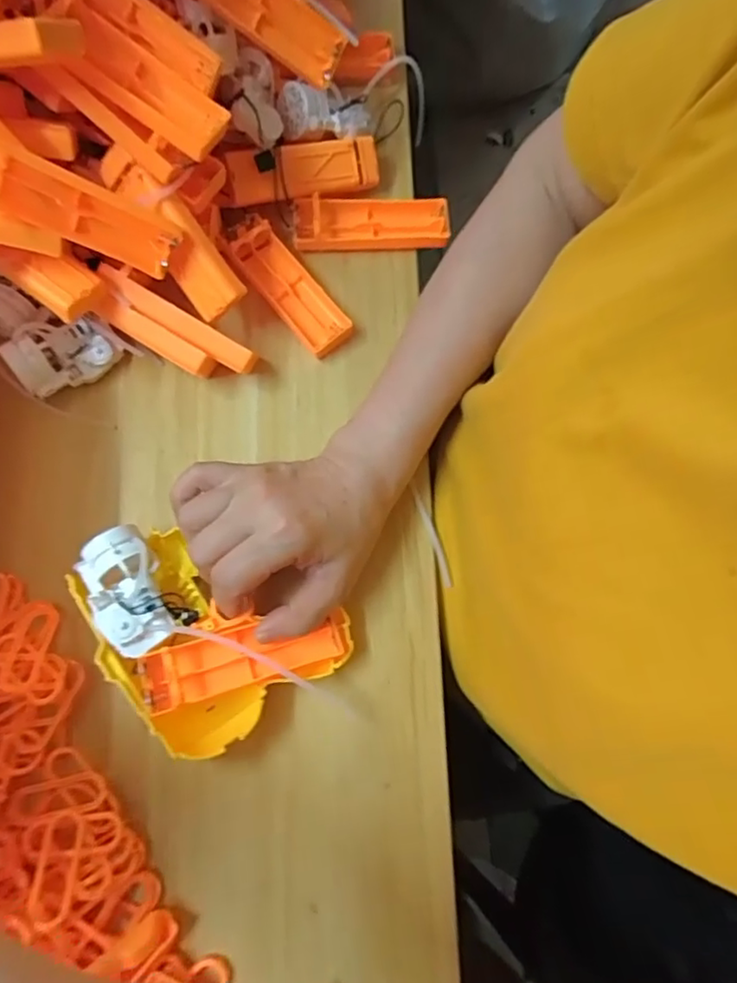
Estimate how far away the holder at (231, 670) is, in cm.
34.6
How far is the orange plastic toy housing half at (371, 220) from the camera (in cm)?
43.3
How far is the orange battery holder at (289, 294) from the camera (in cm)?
41.7
